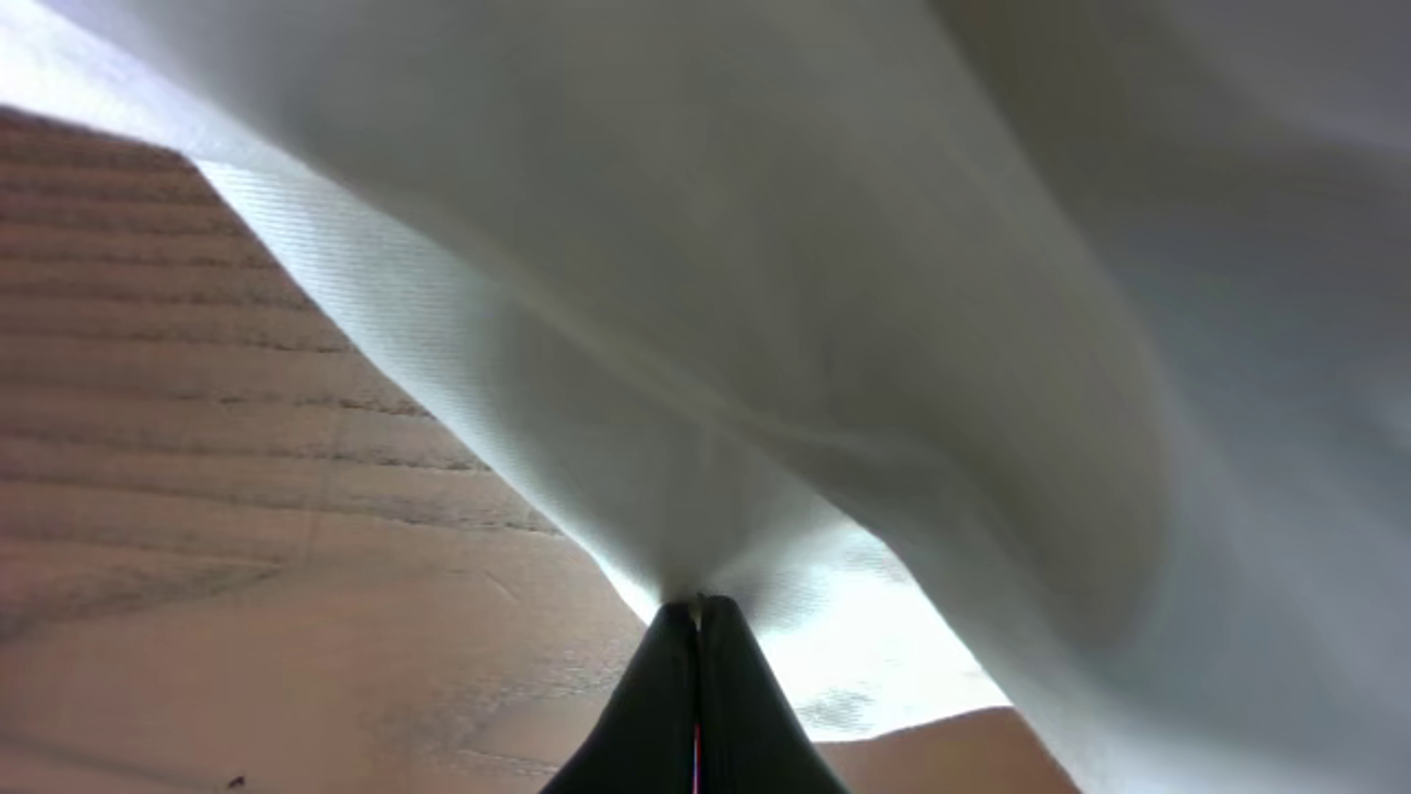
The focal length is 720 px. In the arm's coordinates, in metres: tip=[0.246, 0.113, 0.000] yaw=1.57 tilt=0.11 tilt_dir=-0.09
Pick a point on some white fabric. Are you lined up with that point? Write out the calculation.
White fabric: pixel (821, 267)
Going straight down, the gripper lands at: (699, 596)
Gap right in the picture ~ 0.014 m
Gap up in the picture ~ 0.050 m
Picture right, in the arm's axes = (cos(yaw), sin(yaw)) = (cos(1.57), sin(1.57)) = (0.001, 1.000)
Picture up, in the arm's axes = (-sin(yaw), cos(yaw)) = (-1.000, 0.001)
Move = gap right * picture right + gap up * picture up = 0.014 * (0.001, 1.000) + 0.050 * (-1.000, 0.001) = (-0.050, 0.014) m
New position = tip + move = (0.246, 0.113) + (-0.050, 0.014) = (0.196, 0.127) m
Distance to move = sqrt((-0.050)**2 + 0.014**2) = 0.052 m
Lined up (within 0.02 m)? 0.052 >= 0.02, so no
